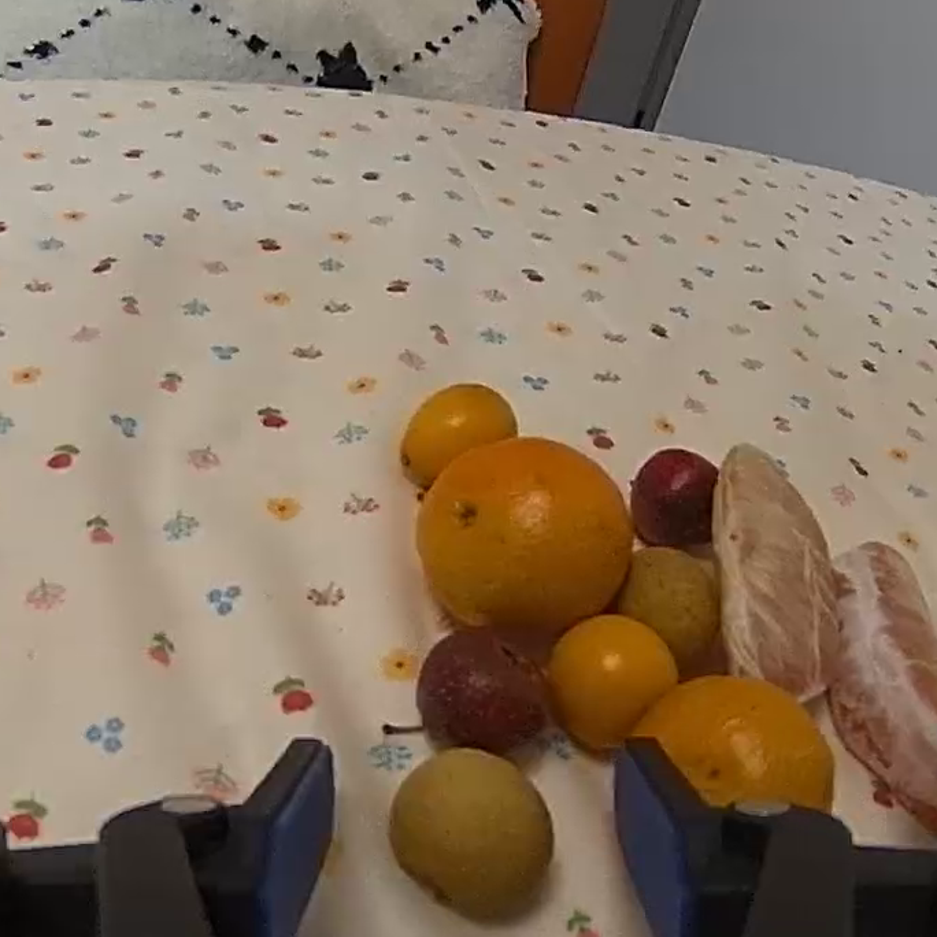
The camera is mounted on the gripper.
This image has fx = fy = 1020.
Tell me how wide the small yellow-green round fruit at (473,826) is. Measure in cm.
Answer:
roughly 2.9 cm
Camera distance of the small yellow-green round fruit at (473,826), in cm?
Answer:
The small yellow-green round fruit at (473,826) sits about 15.7 cm away.
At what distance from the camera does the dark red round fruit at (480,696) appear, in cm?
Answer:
Its depth is about 17.6 cm.
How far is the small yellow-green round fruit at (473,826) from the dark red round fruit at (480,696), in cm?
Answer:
2.6 cm
